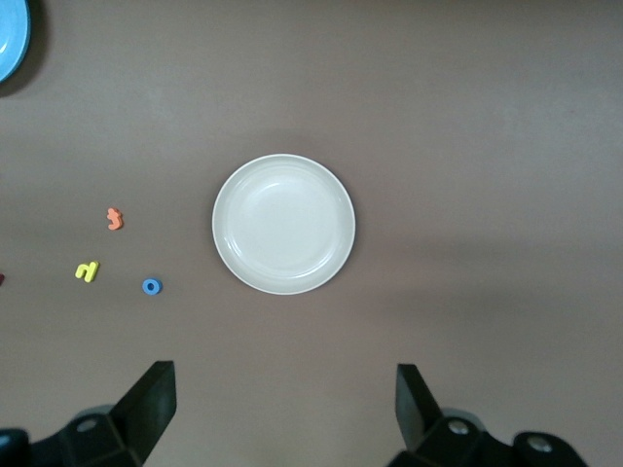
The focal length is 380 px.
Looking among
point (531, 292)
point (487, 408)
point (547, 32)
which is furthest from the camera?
point (487, 408)

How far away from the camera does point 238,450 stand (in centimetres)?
62.1

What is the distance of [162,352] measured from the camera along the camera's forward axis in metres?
0.591

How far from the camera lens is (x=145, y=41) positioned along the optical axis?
0.503m

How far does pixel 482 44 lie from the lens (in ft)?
1.629

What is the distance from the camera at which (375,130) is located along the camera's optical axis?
1.704ft

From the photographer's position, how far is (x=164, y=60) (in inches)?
19.95

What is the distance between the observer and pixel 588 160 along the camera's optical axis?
0.522 meters

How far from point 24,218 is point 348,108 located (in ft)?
1.641

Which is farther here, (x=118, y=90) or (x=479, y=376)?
(x=479, y=376)

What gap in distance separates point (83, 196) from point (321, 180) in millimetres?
348

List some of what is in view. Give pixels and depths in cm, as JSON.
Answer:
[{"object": "beige plate", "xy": [283, 224], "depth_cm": 54.1}]

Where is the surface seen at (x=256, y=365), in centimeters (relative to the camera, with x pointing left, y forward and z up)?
(9.0, 59.1, -20.5)

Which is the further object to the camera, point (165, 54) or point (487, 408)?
point (487, 408)

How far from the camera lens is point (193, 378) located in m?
0.598

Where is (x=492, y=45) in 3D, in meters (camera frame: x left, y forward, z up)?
(-0.237, 0.496, 0.253)

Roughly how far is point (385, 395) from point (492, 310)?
0.211m

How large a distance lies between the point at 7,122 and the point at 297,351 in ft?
1.751
